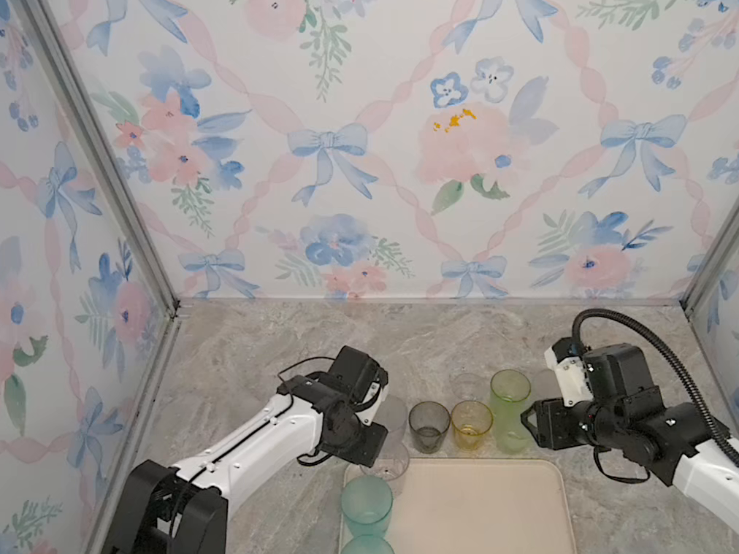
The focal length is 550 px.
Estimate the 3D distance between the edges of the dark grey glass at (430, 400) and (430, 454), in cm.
9.7
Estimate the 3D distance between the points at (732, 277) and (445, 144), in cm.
67.2
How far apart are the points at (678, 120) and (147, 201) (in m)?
1.005
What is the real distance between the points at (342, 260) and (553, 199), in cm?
45.9
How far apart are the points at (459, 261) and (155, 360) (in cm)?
70.6
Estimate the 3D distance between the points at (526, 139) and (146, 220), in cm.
76.8
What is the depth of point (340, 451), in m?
0.775
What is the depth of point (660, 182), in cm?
106.0
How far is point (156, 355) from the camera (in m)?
1.212
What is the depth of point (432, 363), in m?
1.142
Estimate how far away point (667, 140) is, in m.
0.994
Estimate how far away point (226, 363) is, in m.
1.141
